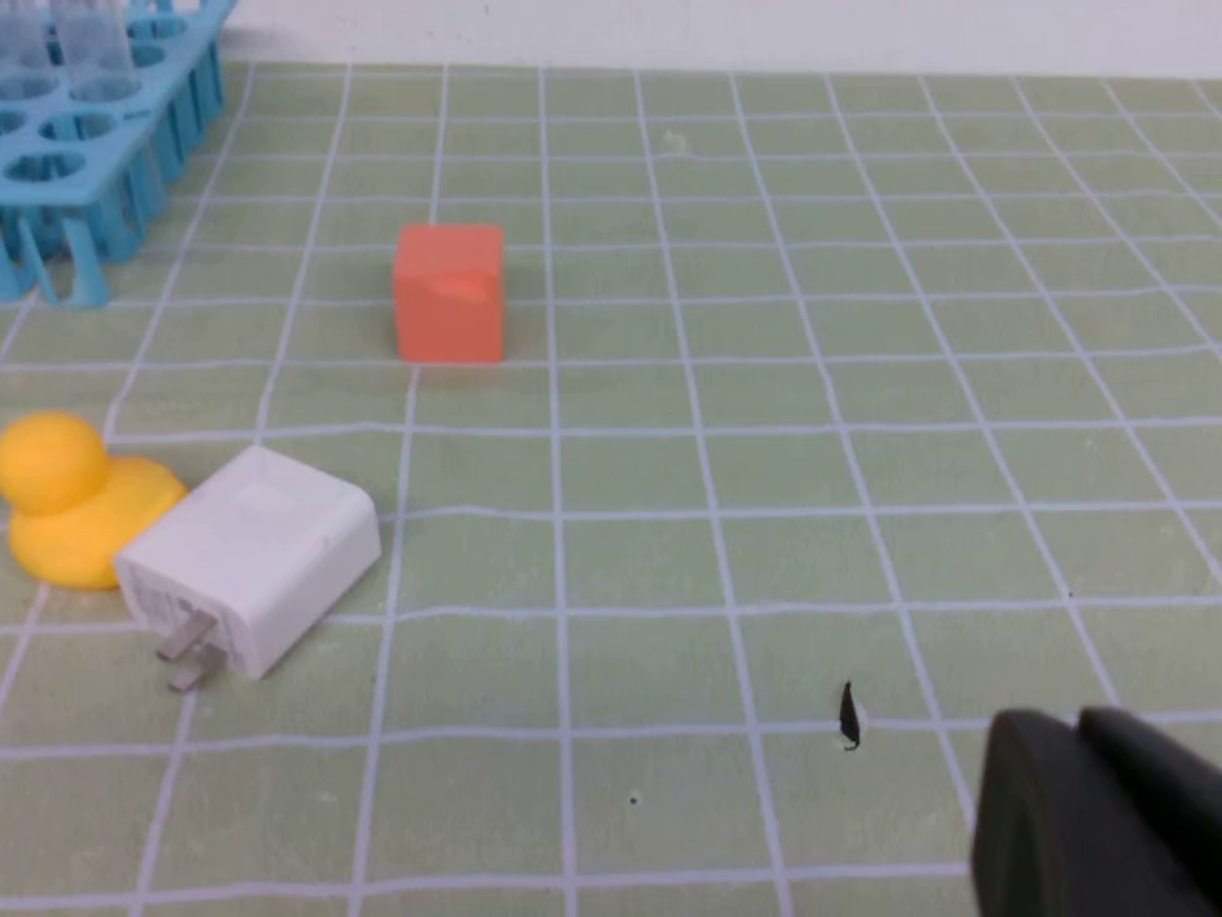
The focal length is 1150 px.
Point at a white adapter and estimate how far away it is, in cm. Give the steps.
Pixel: (260, 549)
Edges: (164, 635), (346, 484)
Size in the image = √((346 - 164)² + (635 - 484)²) = 236 px
Actual size ≈ 6.5 cm
Distance = focal length · actual size / size in the image = 1150 · 6.5 / 236 = 31.7 cm
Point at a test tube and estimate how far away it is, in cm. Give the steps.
Pixel: (96, 37)
Edges: (62, 55), (129, 41)
Size in the image = √((129 - 62)² + (55 - 41)²) = 68 px
Actual size ≈ 2.7 cm
Distance = focal length · actual size / size in the image = 1150 · 2.7 / 68 = 45.7 cm
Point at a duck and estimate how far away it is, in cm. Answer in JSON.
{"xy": [83, 501], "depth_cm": 33.1}
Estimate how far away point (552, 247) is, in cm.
50.1
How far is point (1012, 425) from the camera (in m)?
0.416
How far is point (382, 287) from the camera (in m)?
0.473
